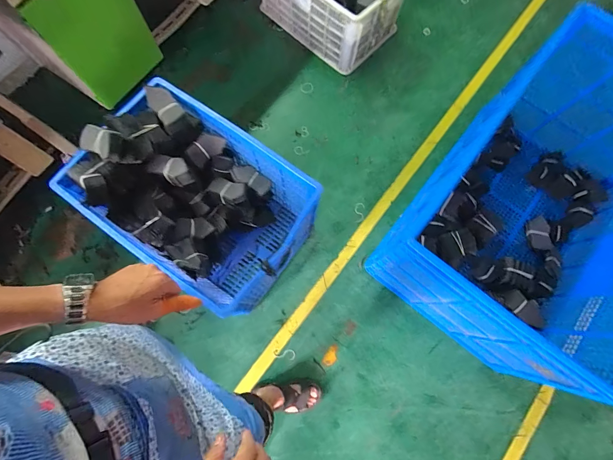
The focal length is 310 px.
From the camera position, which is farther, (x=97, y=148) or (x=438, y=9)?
(x=438, y=9)

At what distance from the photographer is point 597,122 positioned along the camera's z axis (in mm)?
1226

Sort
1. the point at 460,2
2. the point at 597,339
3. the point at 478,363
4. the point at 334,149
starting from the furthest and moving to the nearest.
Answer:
the point at 460,2
the point at 334,149
the point at 478,363
the point at 597,339

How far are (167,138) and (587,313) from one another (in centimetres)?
148.4

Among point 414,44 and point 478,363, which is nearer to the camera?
point 478,363

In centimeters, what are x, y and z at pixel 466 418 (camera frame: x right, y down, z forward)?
(59.9, 70.7, 117.0)

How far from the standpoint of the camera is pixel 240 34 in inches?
64.48

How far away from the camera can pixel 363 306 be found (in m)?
1.261

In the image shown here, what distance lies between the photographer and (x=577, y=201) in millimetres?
1317

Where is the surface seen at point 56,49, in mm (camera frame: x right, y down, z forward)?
(-957, -692, 1195)

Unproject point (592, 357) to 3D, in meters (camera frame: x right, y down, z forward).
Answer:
(0.799, 0.356, 0.872)

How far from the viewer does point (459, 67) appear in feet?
5.077

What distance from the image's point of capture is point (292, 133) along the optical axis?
56.64 inches

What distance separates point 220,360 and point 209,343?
7.7cm

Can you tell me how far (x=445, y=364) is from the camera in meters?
1.202

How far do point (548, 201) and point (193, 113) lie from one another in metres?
1.483

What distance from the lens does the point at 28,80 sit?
138.7 cm

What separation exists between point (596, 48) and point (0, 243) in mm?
2381

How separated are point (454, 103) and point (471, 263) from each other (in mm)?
745

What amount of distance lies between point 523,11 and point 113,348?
2.251 m

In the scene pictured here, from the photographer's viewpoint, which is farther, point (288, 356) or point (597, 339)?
point (288, 356)

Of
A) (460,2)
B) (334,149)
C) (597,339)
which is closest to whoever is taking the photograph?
(597,339)

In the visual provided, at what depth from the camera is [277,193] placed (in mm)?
1254
